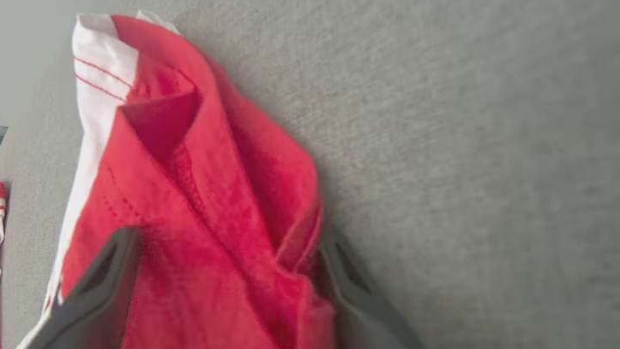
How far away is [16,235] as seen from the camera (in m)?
0.259

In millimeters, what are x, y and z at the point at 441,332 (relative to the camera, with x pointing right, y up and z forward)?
(20, -24, 68)

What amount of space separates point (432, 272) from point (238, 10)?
0.275ft

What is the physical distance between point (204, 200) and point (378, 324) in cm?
5.1

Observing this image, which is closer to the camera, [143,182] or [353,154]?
[353,154]

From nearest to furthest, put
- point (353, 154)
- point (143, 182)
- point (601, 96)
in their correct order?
point (601, 96) → point (353, 154) → point (143, 182)

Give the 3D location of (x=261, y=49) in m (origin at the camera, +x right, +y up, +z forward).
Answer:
(-0.012, 0.031, 0.106)

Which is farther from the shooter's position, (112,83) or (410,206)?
(112,83)

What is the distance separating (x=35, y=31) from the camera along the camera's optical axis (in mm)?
623

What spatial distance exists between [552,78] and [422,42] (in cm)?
2.1

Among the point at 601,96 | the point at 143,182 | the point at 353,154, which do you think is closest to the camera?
the point at 601,96

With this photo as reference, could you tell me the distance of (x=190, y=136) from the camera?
10.6 cm

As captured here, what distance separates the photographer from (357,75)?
0.084 meters

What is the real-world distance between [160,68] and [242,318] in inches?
2.93

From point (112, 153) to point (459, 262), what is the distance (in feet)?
0.289

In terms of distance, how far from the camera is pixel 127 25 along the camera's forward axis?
0.397 feet

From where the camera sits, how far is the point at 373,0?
0.085m

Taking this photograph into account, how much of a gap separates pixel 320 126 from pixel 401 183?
2.2cm

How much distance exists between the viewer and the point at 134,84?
0.117m

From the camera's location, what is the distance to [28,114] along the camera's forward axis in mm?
290

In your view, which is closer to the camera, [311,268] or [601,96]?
[601,96]

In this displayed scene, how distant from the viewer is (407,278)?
0.072 meters

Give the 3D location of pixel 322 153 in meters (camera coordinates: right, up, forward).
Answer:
(0.002, 0.004, 0.087)
